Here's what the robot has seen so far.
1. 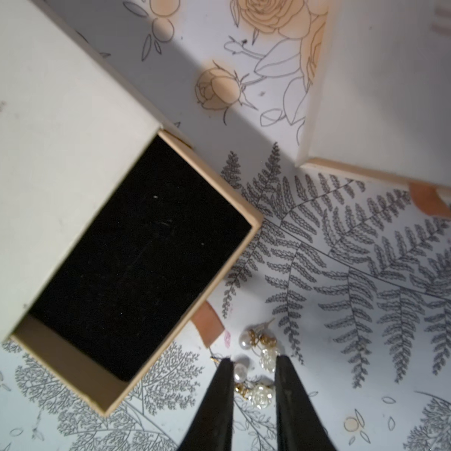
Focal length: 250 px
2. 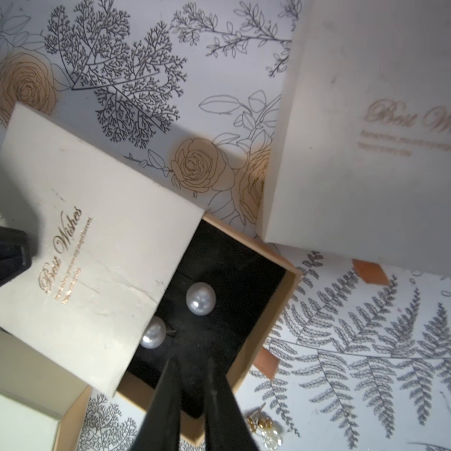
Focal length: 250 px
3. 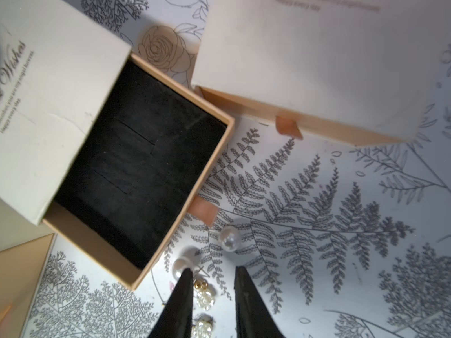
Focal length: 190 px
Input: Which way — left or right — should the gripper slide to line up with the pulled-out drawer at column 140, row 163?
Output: Left.
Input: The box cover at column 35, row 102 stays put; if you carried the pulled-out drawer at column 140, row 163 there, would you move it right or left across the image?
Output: Left.
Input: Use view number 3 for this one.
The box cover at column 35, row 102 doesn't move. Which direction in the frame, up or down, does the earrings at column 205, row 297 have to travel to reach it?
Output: Up.
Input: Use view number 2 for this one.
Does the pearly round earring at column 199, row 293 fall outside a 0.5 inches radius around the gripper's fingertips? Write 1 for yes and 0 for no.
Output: 1
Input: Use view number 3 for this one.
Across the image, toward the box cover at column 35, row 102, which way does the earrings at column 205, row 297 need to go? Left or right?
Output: Left.
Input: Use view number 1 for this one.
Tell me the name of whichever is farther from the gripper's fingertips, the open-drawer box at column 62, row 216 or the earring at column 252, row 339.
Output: The open-drawer box.
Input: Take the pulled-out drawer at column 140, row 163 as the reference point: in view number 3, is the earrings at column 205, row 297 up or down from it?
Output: Down.
